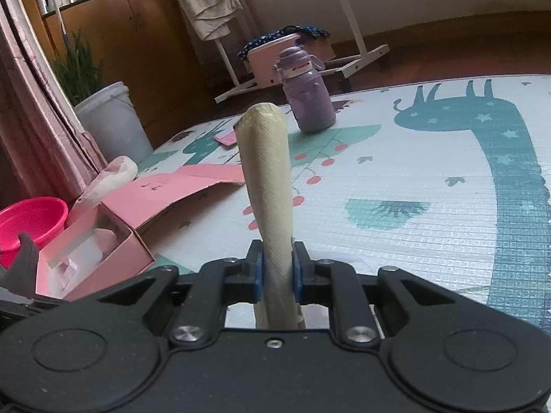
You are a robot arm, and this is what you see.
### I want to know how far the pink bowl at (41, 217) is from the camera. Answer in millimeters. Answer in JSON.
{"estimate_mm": 717}

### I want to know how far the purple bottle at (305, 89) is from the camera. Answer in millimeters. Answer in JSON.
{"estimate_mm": 578}

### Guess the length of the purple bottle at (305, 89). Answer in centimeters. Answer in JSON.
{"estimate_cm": 18.7}

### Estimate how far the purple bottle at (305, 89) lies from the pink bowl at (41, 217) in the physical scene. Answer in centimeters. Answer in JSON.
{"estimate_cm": 87.9}

